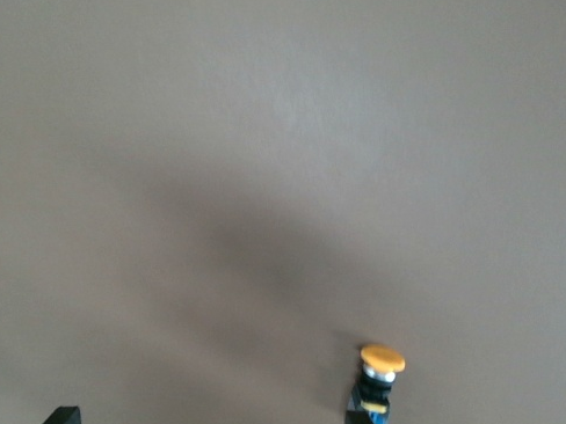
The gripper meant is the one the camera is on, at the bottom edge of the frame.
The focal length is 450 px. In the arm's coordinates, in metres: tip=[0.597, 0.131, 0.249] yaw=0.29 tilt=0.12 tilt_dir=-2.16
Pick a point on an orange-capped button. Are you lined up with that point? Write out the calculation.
Orange-capped button: pixel (382, 378)
Going straight down, the gripper lands at: (257, 270)
Gap right in the image ≈ 0.110 m
Gap up in the image ≈ -0.090 m
Image right, in the arm's axes = (cos(yaw), sin(yaw)) = (cos(0.29), sin(0.29)) = (0.958, 0.286)
Image up, in the arm's axes = (-sin(yaw), cos(yaw)) = (-0.286, 0.958)
Move = gap right · image right + gap up · image up = 0.110 · (0.958, 0.286) + (-0.090) · (-0.286, 0.958) = (0.131, -0.055) m
Goal = tip + move = (0.597, 0.131) + (0.131, -0.055) = (0.728, 0.076) m
Distance to move = √(0.131² + (-0.055)²) = 0.142 m
Lined up (within 0.02 m)? 0.142 ≥ 0.02, so no
